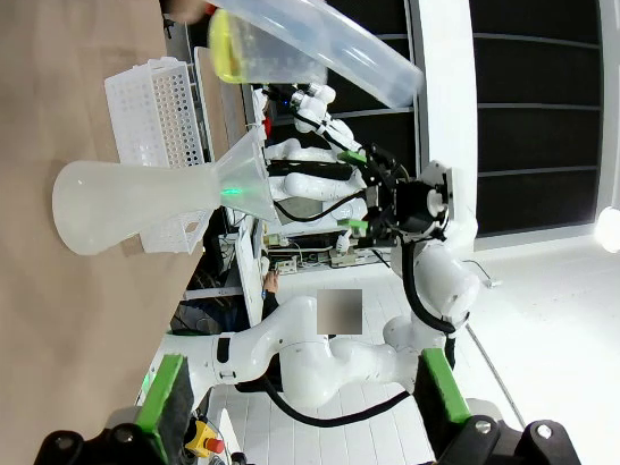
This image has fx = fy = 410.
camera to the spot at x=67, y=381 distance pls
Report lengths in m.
0.333 m
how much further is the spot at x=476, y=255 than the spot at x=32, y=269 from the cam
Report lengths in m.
4.563 m
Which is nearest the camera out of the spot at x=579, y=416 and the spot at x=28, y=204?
The spot at x=28, y=204
